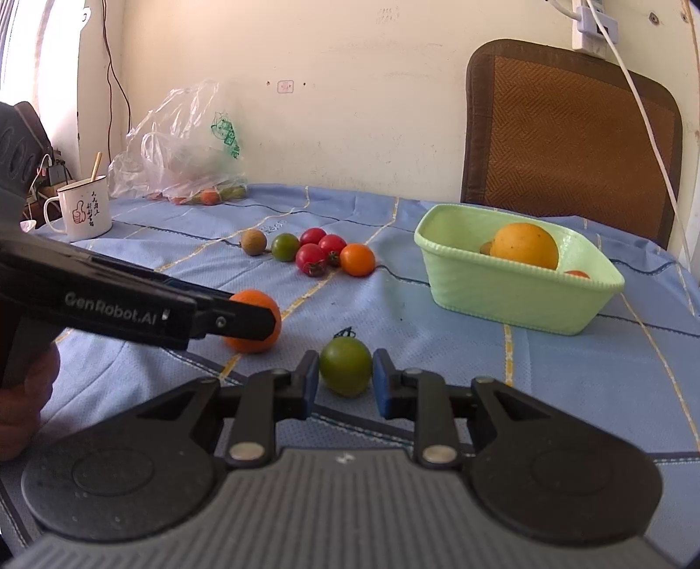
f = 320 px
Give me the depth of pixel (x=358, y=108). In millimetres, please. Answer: About 480 millimetres.
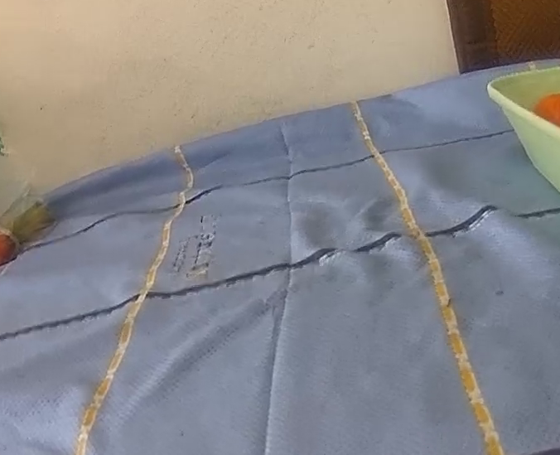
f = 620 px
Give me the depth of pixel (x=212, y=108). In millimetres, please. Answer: About 555 millimetres.
